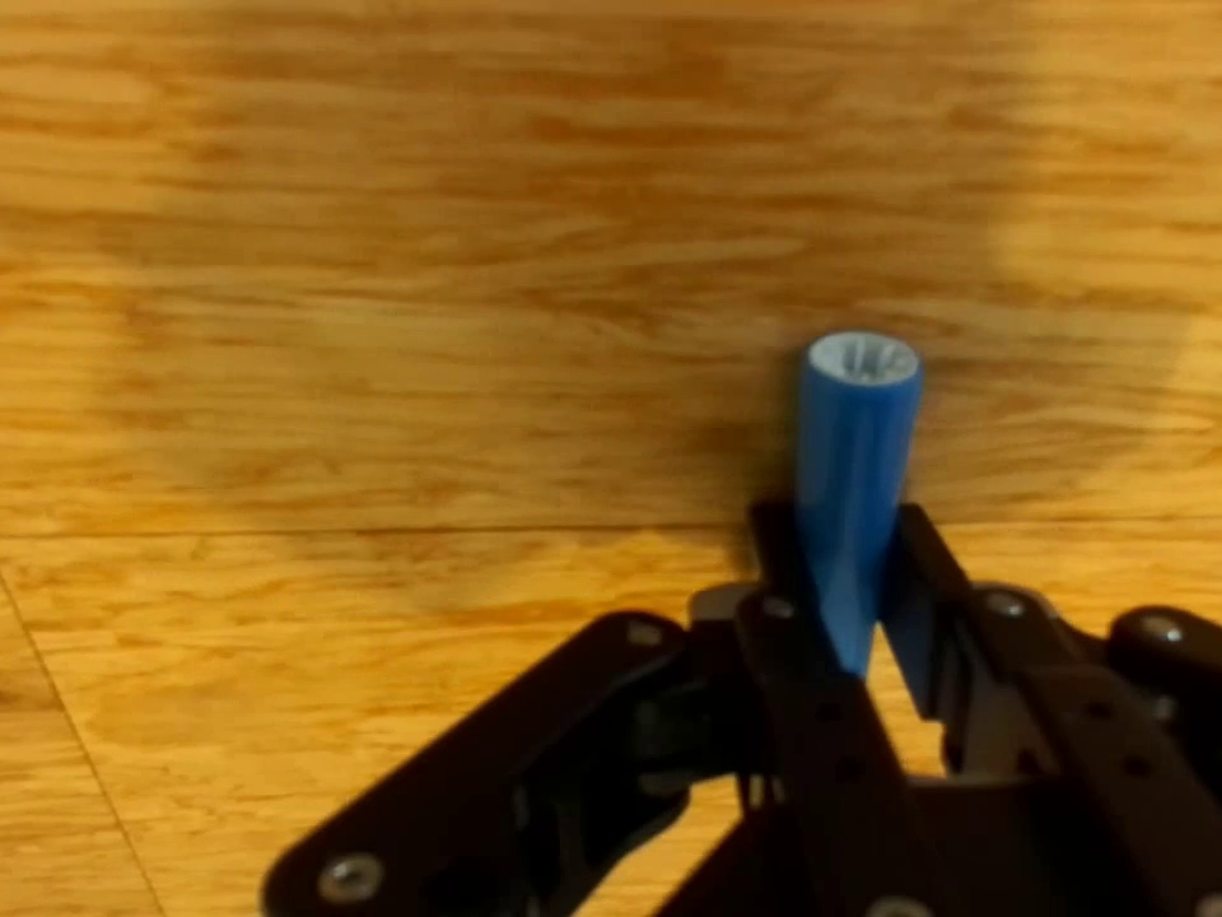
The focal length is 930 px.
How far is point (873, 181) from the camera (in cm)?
13.2
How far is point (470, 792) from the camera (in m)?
0.09
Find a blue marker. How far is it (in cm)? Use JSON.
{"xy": [861, 445], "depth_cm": 14.0}
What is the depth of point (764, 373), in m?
0.15
